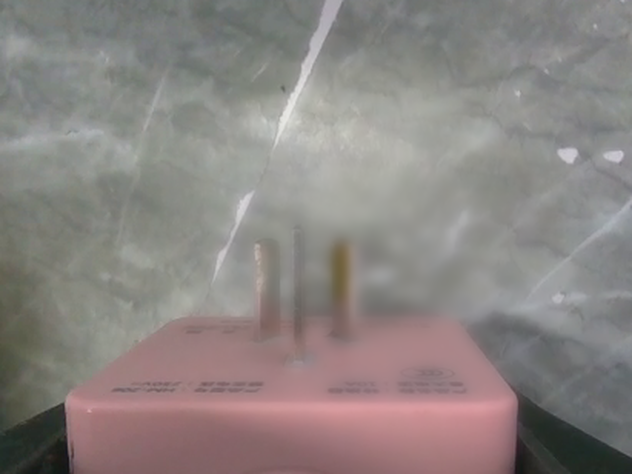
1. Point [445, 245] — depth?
Point [445, 245] sits about 17.2 cm away.
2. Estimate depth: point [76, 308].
19.8 cm or so.
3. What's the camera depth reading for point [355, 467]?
The depth is 8.5 cm.
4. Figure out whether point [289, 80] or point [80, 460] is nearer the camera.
Point [80, 460] is the nearer one.
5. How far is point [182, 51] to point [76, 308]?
I get 8.0 cm.
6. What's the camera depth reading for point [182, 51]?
It's roughly 18.5 cm from the lens.
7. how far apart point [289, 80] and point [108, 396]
11.0 cm
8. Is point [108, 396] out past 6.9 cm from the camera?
Yes
